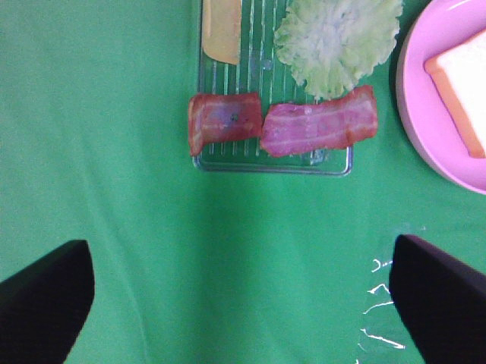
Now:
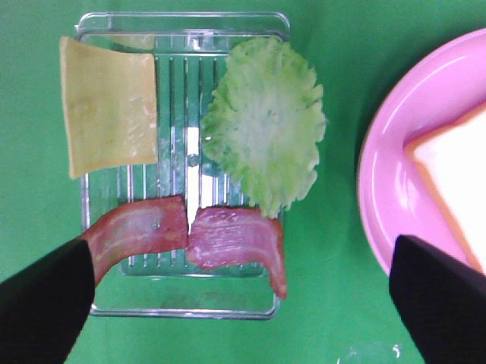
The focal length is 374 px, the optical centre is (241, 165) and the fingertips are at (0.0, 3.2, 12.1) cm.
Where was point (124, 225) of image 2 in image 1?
[211, 113]
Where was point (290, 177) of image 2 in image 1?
[369, 51]
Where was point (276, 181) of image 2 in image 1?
[351, 63]
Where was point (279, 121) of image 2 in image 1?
[355, 17]
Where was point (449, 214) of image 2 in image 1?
[460, 108]
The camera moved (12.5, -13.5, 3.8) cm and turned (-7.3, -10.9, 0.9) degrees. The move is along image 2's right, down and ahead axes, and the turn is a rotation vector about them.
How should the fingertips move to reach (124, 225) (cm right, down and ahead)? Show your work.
Same point in image 1: (211, 113)
Lens distortion: small
Without the rotation = (211, 113) rotated by (7.3, 10.9, -0.9) degrees = (281, 63)
Parallax in y = 63 − 225 = -162 px
Pixels from centre = 63 − 165 = -102 px
Depth = (focal length × move down − pixels from centre × move ahead) ÷ parallax = (374 × (-13.5) − (-102) × 3.8) ÷ (-162) = (-5049 − (-387.6)) ÷ (-162) = -4661.4 ÷ (-162) = 28.8 cm
Right of the camera = (x − centre x) × depth ÷ focal length = (124 − 241) × 28.8 ÷ 374 = -9.0 cm
Down from the camera = (y − centre y) × depth ÷ focal length = (225 − 165) × 28.8 ÷ 374 = 4.6 cm
Offset = (right, down, depth) − fingertips = (-9.0, 4.6, 28.8) − (0.0, 3.2, 12.1) = (-9.0, 1.4, 16.7) cm
Between the fingers? no
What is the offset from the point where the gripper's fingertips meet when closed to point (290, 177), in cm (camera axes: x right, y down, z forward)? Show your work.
Same point in image 1: (369, 51)
Lens distortion: small
Without the rotation = (369, 51) rotated by (7.3, 10.9, -0.9) degrees = (462, -20)
Parallax in y = -20 − 177 = -197 px
Pixels from centre = -20 − 165 = -185 px
Depth = (focal length × move down − pixels from centre × move ahead) ÷ parallax = (374 × (-13.5) − (-185) × 3.8) ÷ (-197) = (-5049 − (-703)) ÷ (-197) = -4346 ÷ (-197) = 22.1 cm
Right of the camera = (x − centre x) × depth ÷ focal length = (290 − 241) × 22.1 ÷ 374 = 2.9 cm
Down from the camera = (y − centre y) × depth ÷ focal length = (177 − 165) × 22.1 ÷ 374 = 0.7 cm
Offset = (right, down, depth) − fingertips = (2.9, 0.7, 22.1) − (0.0, 3.2, 12.1) = (2.9, -2.5, 10.0) cm
Between the fingers? no
